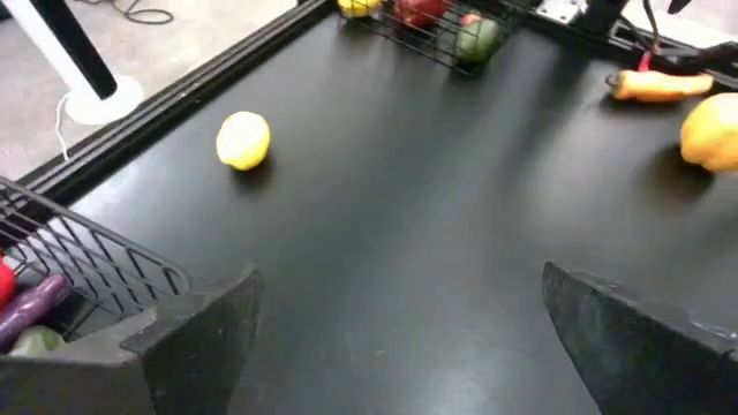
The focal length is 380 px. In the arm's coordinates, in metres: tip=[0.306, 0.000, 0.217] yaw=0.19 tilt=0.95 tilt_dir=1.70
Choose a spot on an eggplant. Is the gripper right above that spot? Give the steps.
Eggplant: at (39, 299)
Spot straight below the gripper: (363, 393)
Gap right in the picture ≈ -0.263 m
Gap up in the picture ≈ 0.063 m
Picture right, in the arm's axes = (cos(yaw), sin(yaw)) = (cos(0.19), sin(0.19)) = (0.982, 0.189)
Picture up, in the arm's axes = (-sin(yaw), cos(yaw)) = (-0.189, 0.982)
Move = gap right * picture right + gap up * picture up = -0.263 * (0.982, 0.189) + 0.063 * (-0.189, 0.982) = (-0.270, 0.012) m
Goal = tip + move = (0.306, 0.000) + (-0.270, 0.012) = (0.036, 0.012) m
Distance to move = sqrt((-0.270)^2 + 0.012^2) = 0.270 m
Lined up (within 0.02 m)? 0.270 >= 0.02, so no
